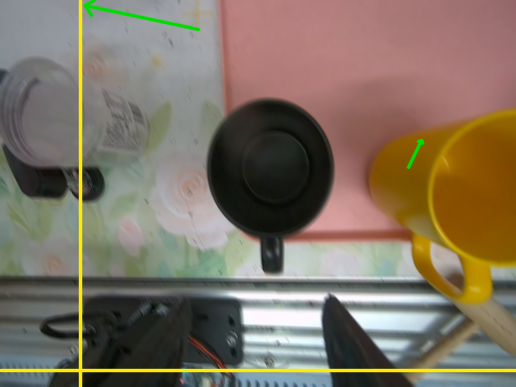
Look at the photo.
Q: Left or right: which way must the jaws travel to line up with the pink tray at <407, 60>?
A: right
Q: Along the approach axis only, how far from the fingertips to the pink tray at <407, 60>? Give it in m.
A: about 0.175 metres
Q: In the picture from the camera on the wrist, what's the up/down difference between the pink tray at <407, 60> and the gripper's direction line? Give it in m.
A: 0.095 metres up
